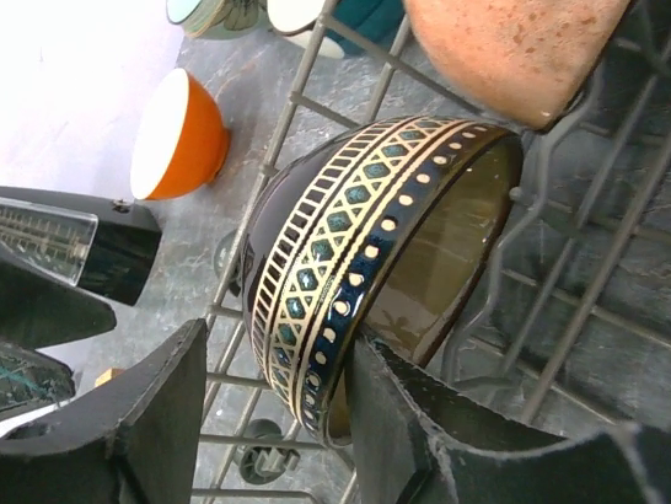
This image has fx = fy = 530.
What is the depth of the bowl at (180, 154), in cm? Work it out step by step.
Actual size ≈ 9.8 cm
Edges: (169, 198), (196, 81)
Size in the image = √((196 - 169)² + (198 - 81)²) = 120 px
Depth = focal length · actual size / size in the image = 530 · 9.8 / 120 = 43.3 cm
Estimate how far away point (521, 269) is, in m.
0.204
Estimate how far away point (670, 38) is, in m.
0.175
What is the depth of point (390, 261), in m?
0.128
